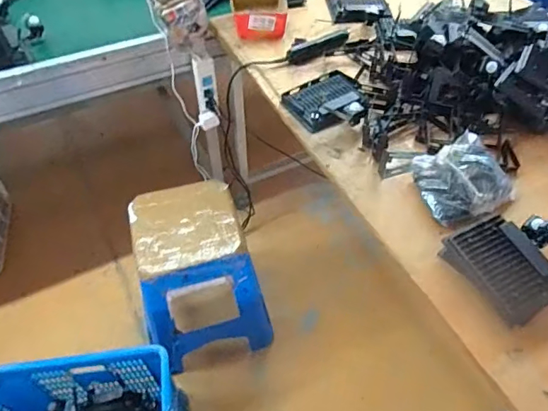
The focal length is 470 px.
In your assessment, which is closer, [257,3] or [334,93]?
[334,93]

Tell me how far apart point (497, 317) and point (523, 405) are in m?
0.134

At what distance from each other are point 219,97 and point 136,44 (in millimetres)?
290

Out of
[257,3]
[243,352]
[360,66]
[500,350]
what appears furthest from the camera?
[243,352]

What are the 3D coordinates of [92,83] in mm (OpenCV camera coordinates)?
(-540, -368, 1448)

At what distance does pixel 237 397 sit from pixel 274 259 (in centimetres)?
55.9

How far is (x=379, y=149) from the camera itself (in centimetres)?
99.0

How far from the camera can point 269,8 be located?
1.415 metres

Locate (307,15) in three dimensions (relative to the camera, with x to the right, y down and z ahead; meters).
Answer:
(0.106, -0.586, 1.435)

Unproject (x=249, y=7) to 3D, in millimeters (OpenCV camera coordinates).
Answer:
(-71, -586, 1391)

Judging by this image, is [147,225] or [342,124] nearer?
[342,124]

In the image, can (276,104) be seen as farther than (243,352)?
No

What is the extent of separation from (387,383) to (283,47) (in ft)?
3.699

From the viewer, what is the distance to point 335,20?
140.7cm

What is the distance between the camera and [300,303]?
5.892 feet

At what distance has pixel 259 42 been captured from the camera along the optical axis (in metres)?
1.327

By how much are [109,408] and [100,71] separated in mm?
939

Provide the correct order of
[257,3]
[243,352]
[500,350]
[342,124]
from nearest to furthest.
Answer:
1. [500,350]
2. [342,124]
3. [257,3]
4. [243,352]

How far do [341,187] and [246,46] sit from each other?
1.898ft

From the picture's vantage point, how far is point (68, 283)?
180.8 centimetres

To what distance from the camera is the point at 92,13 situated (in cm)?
152.1

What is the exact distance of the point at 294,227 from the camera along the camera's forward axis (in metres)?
1.882

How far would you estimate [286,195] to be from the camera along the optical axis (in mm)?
1898
